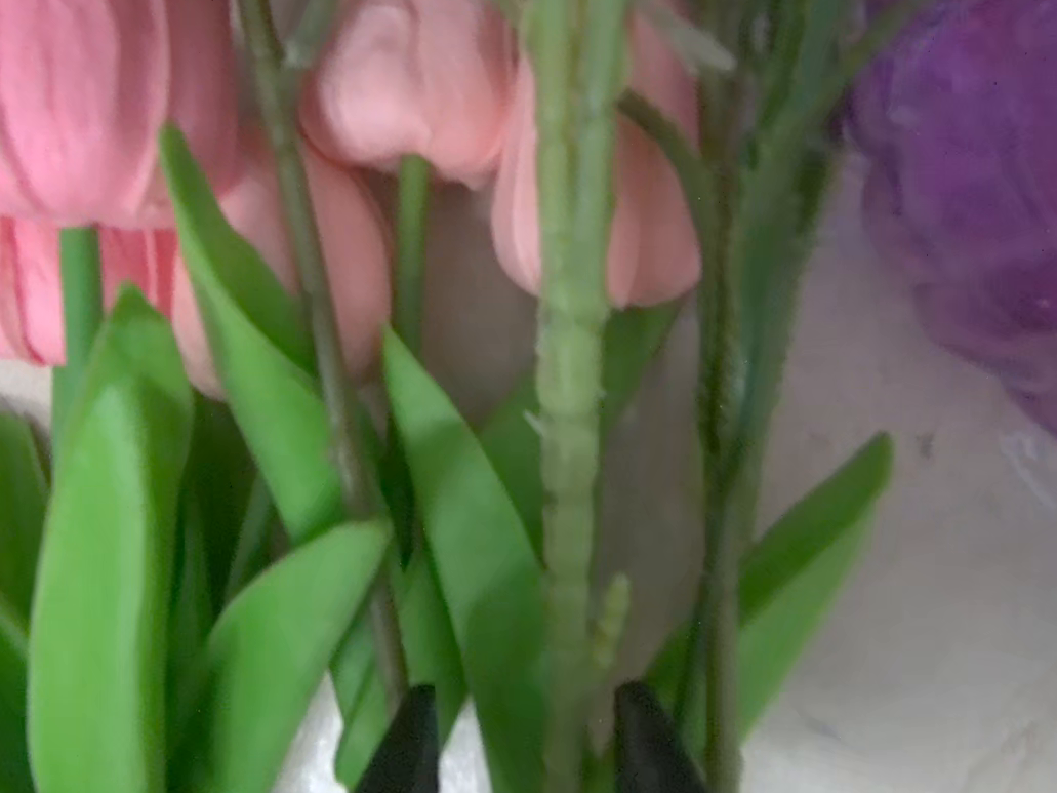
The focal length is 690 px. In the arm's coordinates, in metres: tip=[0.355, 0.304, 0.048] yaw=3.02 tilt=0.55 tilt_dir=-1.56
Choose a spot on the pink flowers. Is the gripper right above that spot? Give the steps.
Pink flowers: at (37, 73)
Where the gripper would land: (534, 736)
Gap right in the image: about -0.054 m
Gap up in the image: about 0.076 m
Image right, in the arm's axes = (cos(yaw), sin(yaw)) = (cos(3.02), sin(3.02)) = (-0.993, 0.121)
Image up, in the arm's axes = (-sin(yaw), cos(yaw)) = (-0.121, -0.993)
Move = gap right * image right + gap up * image up = -0.054 * (-0.993, 0.121) + 0.076 * (-0.121, -0.993) = (0.044, -0.082) m
Target = tip + move = (0.355, 0.304) + (0.044, -0.082) = (0.399, 0.222) m
Distance to move = sqrt(0.044^2 + (-0.082)^2) = 0.093 m
Lined up (within 0.02 m)? 0.093 >= 0.02, so no
